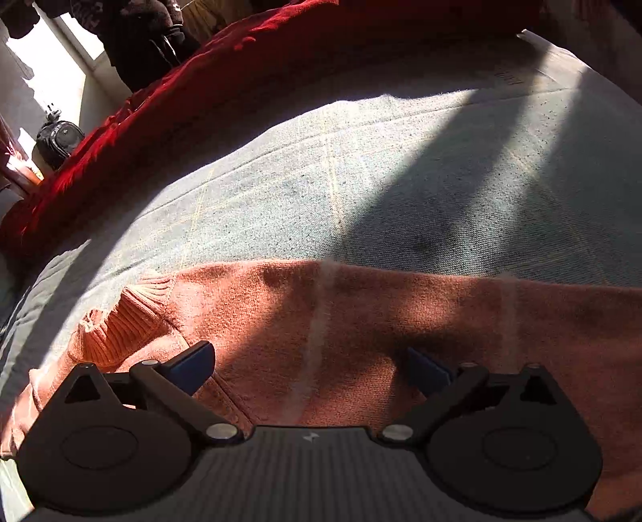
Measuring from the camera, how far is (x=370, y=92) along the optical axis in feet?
1.010

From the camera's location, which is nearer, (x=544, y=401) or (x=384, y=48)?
(x=544, y=401)

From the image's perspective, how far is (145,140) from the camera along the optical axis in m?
0.470

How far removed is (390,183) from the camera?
212 millimetres

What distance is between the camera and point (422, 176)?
204 millimetres

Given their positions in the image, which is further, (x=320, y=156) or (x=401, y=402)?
(x=320, y=156)

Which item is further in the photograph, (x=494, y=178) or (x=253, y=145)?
(x=253, y=145)

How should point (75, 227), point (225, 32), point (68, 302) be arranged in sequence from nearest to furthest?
point (68, 302) < point (225, 32) < point (75, 227)

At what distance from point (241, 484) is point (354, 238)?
170mm

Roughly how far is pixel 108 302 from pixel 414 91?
44.3cm

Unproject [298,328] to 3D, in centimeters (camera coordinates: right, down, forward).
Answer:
(-0.7, 2.9, 16.5)

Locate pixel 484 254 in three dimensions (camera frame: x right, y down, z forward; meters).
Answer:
(0.102, -0.013, 0.154)

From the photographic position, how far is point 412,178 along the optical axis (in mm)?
207

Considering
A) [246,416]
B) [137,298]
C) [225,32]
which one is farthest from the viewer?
[225,32]

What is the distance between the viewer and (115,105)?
174.9 centimetres

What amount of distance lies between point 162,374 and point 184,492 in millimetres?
57

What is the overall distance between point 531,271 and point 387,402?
10.8 cm

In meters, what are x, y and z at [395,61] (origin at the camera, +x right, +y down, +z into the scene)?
(0.125, -0.314, 0.343)

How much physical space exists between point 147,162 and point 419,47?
53.4 centimetres

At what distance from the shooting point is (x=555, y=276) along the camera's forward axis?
12.7 cm

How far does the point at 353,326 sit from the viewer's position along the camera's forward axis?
15.3 cm

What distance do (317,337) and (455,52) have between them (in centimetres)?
44.0

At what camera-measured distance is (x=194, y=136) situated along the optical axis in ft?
1.492
